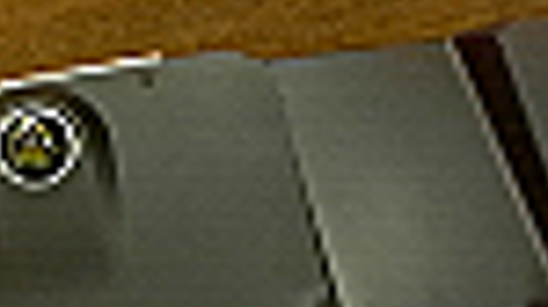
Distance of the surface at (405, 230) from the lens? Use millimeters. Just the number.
503

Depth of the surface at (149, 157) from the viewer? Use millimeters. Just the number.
455

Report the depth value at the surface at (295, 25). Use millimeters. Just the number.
708

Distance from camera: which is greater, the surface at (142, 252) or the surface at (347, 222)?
surface at (347, 222)

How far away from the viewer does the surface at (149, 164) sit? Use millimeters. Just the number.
453

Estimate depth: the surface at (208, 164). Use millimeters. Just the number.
462

